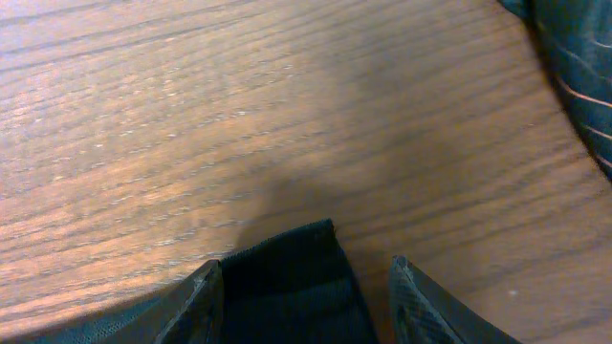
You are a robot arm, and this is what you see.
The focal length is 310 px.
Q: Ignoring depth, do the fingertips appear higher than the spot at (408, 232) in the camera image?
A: No
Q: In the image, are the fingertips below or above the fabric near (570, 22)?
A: Below
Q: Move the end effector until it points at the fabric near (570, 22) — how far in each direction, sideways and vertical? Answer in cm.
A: 9.0 centimeters to the right, 7.4 centimeters up
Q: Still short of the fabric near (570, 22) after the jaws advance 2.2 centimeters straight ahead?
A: Yes
